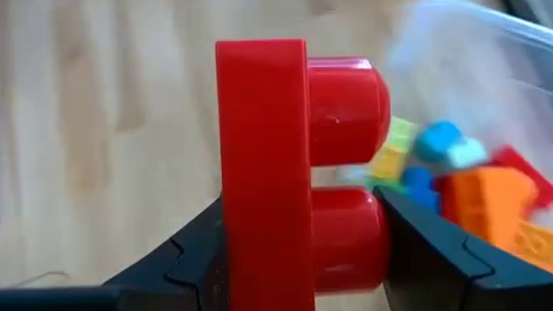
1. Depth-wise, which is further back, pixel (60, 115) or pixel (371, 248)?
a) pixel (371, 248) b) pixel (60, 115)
b)
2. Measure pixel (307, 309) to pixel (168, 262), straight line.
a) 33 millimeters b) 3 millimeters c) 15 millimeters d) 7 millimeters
a)
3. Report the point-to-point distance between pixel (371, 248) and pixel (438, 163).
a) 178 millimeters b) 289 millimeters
b)
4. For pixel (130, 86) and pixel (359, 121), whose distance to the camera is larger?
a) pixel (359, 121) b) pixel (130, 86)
b)
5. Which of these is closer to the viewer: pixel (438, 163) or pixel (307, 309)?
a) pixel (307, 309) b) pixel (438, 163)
a)
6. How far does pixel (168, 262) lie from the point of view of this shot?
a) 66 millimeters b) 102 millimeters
a)
